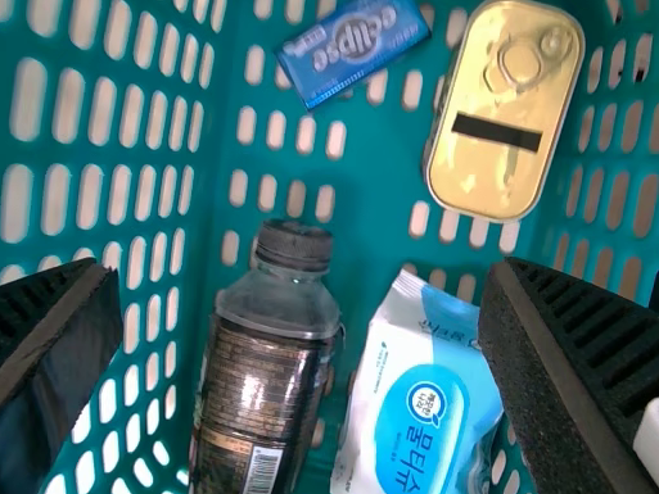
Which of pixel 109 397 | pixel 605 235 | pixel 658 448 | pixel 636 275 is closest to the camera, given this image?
pixel 658 448

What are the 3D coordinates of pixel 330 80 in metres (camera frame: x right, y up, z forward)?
(0.001, 0.088, 0.261)

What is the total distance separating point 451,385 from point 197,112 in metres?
0.19

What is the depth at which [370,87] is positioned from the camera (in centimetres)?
28.2

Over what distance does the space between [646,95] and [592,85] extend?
45 millimetres

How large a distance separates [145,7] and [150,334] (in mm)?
161

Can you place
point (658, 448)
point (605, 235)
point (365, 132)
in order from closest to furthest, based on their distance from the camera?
point (658, 448) → point (605, 235) → point (365, 132)

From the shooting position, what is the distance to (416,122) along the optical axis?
0.28 meters

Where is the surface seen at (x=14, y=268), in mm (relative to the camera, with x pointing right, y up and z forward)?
(-105, -7, 168)

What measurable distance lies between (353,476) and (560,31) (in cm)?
24.9

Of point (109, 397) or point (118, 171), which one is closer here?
point (118, 171)

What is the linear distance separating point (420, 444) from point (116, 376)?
0.507ft

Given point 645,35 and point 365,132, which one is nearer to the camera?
point 645,35

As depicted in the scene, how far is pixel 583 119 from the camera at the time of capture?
0.25 m

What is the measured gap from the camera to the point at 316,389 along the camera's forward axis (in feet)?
0.85

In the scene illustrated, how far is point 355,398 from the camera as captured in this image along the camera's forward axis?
0.28 meters

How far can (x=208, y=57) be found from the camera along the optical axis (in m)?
0.26

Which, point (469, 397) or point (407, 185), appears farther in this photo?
point (407, 185)

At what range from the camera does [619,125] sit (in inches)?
8.77

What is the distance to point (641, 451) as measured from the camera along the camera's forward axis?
0.212 feet

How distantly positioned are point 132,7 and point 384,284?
19.6cm

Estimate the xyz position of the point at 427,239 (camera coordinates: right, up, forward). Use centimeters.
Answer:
(5.8, 0.5, 29.7)

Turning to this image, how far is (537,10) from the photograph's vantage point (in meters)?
0.22
